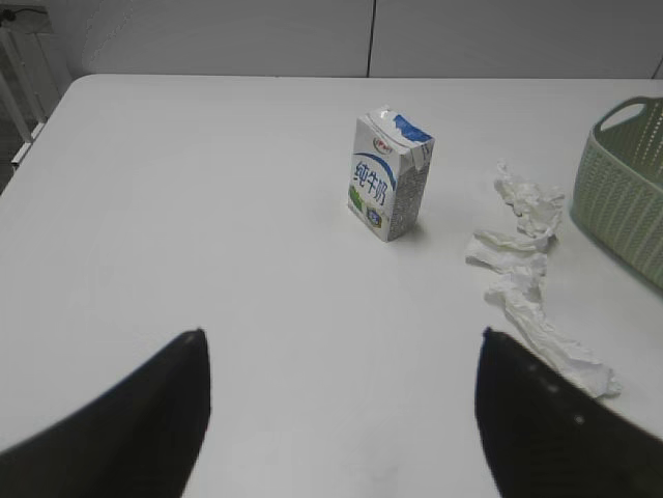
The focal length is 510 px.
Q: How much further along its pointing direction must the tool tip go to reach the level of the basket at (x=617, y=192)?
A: 324 millimeters more.
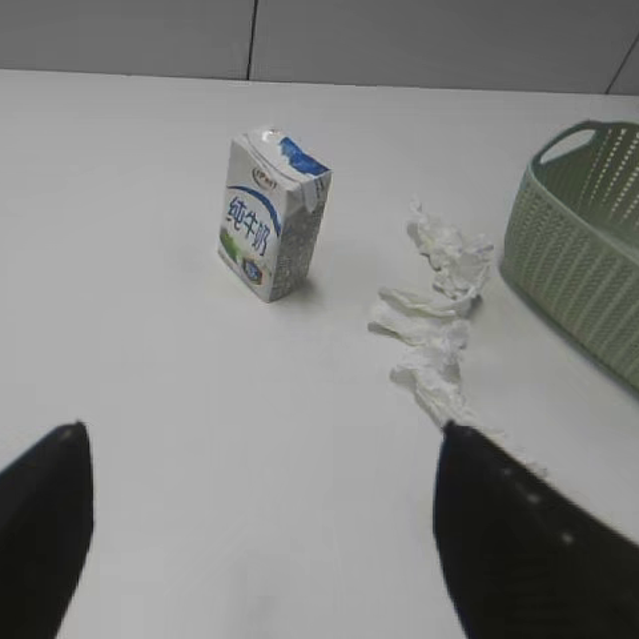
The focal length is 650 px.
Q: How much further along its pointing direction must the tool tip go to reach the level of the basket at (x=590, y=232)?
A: 309 millimeters more.
